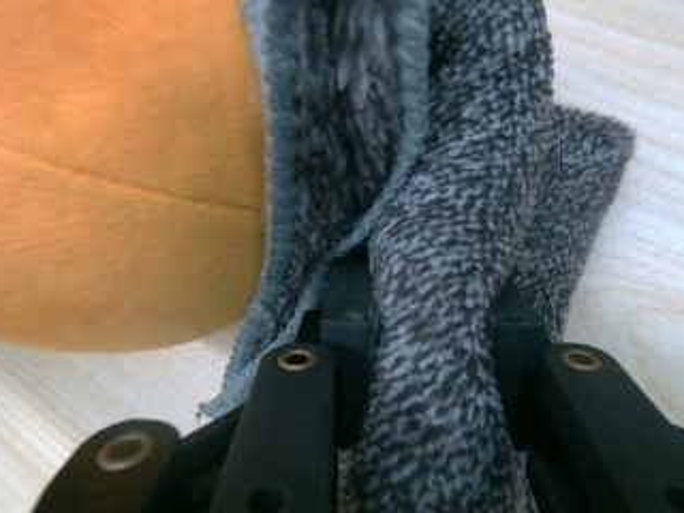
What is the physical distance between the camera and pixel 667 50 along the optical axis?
0.13m

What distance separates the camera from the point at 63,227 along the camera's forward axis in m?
0.10

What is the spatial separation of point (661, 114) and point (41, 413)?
8.23 inches

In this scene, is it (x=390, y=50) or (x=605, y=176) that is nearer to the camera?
(x=390, y=50)

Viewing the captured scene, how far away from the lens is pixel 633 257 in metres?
0.12

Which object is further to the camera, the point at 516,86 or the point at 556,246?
the point at 556,246

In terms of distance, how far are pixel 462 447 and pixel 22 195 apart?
3.59 inches

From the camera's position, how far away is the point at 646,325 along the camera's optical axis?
115 millimetres

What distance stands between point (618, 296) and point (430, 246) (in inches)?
2.86

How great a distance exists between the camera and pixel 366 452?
0.07 meters

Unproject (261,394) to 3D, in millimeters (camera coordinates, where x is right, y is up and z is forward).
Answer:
(-11, -19, 66)

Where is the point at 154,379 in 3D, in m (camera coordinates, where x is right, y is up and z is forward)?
(-0.057, -0.038, 0.145)

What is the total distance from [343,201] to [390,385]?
37mm

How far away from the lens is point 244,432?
0.190ft

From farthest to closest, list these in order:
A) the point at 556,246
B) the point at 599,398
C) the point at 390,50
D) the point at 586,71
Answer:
the point at 586,71, the point at 556,246, the point at 390,50, the point at 599,398

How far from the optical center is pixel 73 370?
153 millimetres

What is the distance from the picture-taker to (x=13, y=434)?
15.2 centimetres
